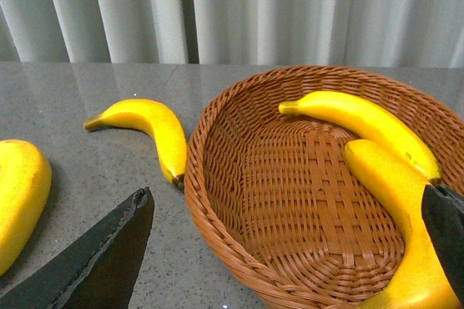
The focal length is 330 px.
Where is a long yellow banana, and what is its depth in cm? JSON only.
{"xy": [353, 112], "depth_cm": 38.4}
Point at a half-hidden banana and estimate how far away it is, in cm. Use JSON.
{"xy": [418, 291], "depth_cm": 19.0}
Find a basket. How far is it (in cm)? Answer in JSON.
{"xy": [277, 203], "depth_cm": 30.1}
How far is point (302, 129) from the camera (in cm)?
40.8
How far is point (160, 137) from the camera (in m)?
0.362
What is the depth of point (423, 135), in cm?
35.0
